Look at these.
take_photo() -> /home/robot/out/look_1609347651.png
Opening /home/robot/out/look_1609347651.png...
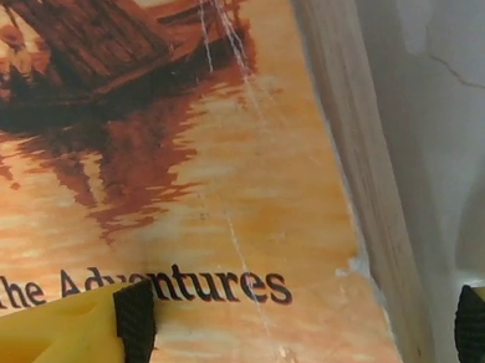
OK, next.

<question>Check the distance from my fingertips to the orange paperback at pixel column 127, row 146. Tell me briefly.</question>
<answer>The orange paperback at pixel column 127, row 146 is 4.5 cm away.</answer>
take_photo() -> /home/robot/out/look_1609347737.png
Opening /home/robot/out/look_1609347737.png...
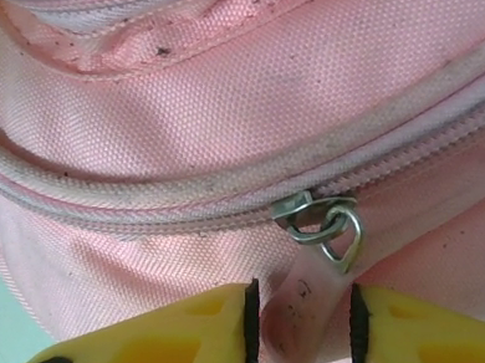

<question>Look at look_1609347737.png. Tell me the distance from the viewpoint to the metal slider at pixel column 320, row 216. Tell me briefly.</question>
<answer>Depth: 8.4 cm.</answer>
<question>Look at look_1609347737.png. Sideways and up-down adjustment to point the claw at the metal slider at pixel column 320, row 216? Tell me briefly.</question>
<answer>Roughly 0.2 cm to the right and 2.2 cm up.</answer>
